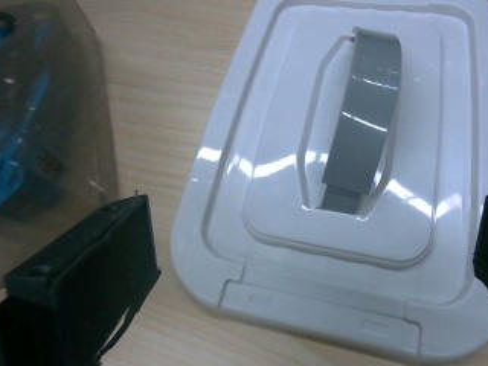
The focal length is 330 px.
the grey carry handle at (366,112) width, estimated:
0.025 metres
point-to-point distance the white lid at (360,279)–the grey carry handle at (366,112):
0.082 metres
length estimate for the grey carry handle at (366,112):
0.100 metres
